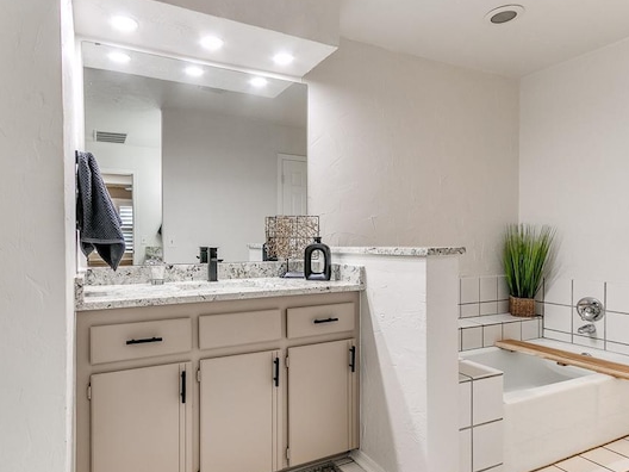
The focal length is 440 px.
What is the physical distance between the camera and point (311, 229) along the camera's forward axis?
101 inches

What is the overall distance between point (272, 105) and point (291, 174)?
40cm

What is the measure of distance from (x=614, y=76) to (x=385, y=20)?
1535mm

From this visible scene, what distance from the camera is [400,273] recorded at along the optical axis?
1.80 meters

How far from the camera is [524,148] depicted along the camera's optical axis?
329 centimetres

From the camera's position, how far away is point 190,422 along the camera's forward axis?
169 centimetres

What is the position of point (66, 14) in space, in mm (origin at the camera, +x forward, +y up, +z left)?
(1517, 737, 828)

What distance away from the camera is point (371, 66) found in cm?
278

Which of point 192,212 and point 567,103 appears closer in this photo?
point 192,212

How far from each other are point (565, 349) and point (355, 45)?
7.72 ft

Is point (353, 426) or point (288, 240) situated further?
point (288, 240)

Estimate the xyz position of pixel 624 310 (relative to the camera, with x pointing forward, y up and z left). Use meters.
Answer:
(2.63, -0.46, -1.93)

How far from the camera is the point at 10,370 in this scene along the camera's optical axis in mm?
1187

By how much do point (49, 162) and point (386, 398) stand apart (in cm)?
152

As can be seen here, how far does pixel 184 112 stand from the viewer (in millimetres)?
2356

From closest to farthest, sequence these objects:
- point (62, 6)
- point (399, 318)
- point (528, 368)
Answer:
point (62, 6) → point (399, 318) → point (528, 368)

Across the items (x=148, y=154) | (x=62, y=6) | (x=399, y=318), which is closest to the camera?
(x=62, y=6)

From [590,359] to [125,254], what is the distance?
2.69 m

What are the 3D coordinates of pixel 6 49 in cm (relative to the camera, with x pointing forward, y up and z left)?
(120, 49, 81)

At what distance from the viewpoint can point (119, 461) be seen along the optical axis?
1.58m

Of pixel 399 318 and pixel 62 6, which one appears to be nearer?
pixel 62 6

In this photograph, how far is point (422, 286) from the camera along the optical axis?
1.68m

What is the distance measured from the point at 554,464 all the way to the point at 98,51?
115 inches
